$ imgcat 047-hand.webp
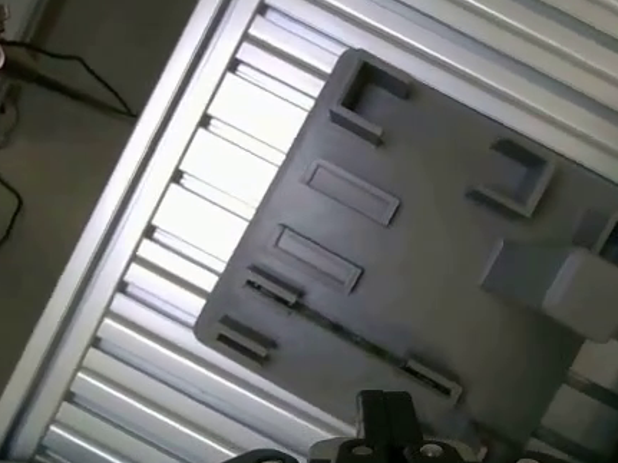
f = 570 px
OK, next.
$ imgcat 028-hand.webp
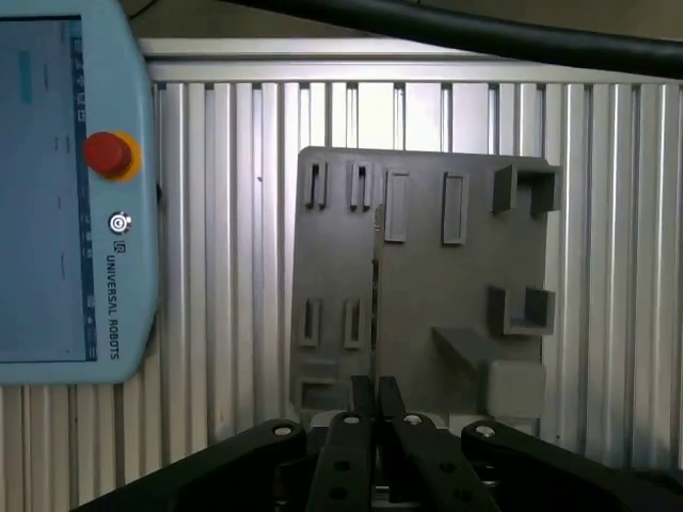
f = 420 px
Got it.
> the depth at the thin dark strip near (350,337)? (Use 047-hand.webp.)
Somewhere near 34.8 centimeters.
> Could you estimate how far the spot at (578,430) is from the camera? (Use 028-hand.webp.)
The camera is 35.8 centimeters from the spot at (578,430).
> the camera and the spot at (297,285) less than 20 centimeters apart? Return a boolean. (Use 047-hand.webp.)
false
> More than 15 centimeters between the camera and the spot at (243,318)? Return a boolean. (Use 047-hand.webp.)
true
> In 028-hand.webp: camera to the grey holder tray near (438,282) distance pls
Around 34.6 centimeters.
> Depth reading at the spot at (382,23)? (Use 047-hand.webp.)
Roughly 35.4 centimeters.
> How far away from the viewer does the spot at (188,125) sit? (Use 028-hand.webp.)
I'd say 35.1 centimeters.
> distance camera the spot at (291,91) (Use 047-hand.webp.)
Somewhere near 36.1 centimeters.
